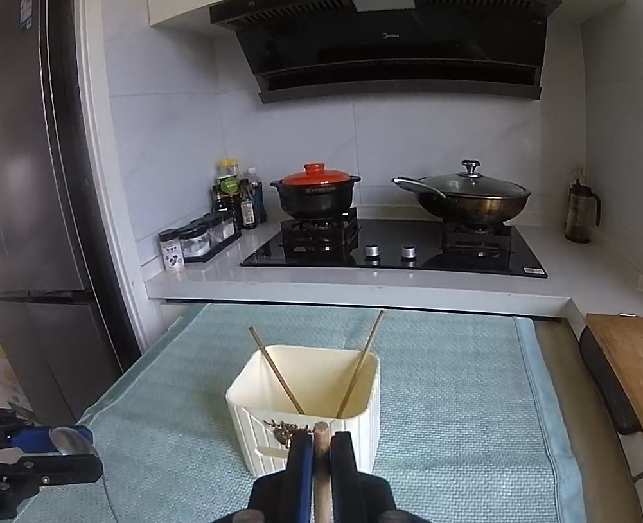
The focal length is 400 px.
Operator: Hey, which is nearer the camera, the spot at <516, 407> or the spot at <73, 115>? Tell me briefly.
Robot: The spot at <516, 407>, it seems.
Operator: quick q: the spot at <512, 149> under 210 centimetres from the cam? Yes or no?
Robot: yes
Operator: which is nearer, the spot at <239, 425> or the spot at <44, 232>
Tell me briefly.
Robot: The spot at <239, 425>, I think.
Operator: Please verify whether the lens is less than 180 centimetres from the spot at <95, 316>. Yes or no?
Robot: yes
Operator: Estimate the real-world distance between the spot at <204, 369> and the spot at <512, 149>. Report lengths in cm. Tell me briefly.
Robot: Close to 112.0 centimetres.
